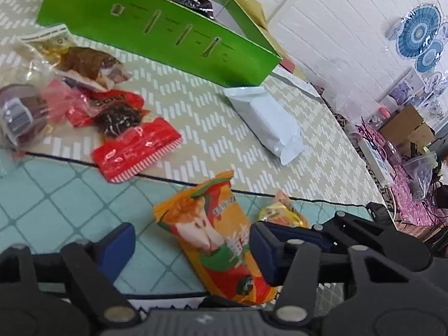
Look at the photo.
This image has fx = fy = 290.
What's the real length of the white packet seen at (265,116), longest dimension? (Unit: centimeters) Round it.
10
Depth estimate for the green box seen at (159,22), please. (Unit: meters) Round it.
0.27
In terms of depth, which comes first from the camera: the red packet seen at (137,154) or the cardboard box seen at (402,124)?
red packet
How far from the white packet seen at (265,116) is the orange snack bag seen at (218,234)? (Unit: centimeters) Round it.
19
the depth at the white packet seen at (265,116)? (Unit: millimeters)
320
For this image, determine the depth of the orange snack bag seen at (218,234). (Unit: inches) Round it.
7
